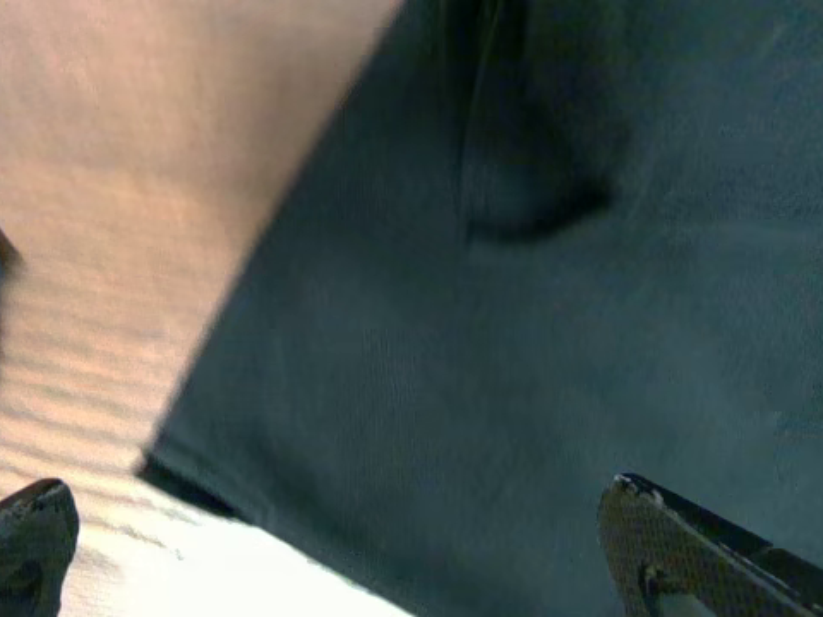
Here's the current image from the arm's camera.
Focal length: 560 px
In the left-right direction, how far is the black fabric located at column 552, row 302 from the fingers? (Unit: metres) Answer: 0.074 m right
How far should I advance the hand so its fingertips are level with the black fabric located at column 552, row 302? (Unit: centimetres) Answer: 10.2 cm
